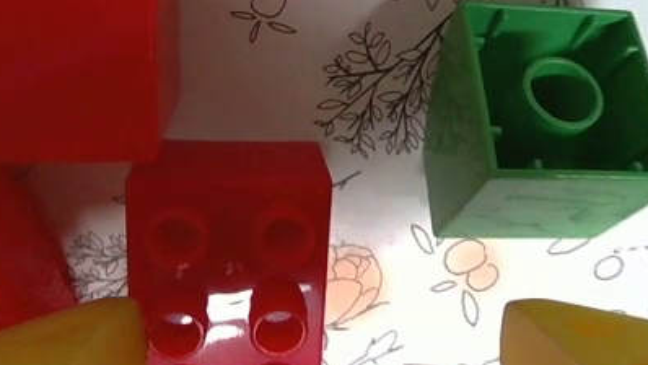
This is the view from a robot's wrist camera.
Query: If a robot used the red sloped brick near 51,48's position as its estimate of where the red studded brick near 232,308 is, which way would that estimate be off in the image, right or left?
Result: left
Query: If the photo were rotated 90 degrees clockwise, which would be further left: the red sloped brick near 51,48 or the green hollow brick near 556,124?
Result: the green hollow brick
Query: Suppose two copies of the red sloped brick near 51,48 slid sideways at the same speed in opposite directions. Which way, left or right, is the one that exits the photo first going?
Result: left
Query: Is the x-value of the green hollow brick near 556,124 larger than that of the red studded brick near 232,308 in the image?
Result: yes
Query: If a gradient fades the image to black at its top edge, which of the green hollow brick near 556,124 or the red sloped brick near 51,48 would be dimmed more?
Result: the red sloped brick
